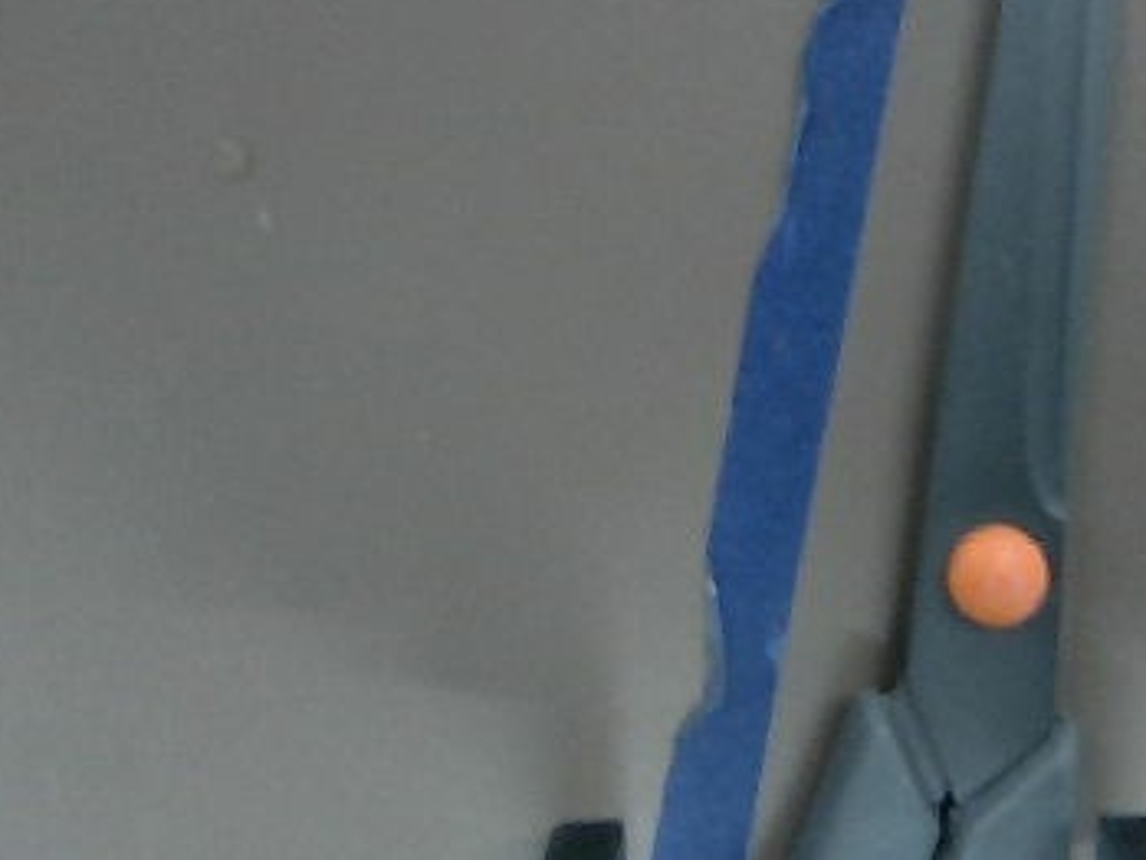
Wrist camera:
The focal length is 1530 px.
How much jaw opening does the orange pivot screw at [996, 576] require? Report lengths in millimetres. 10 millimetres
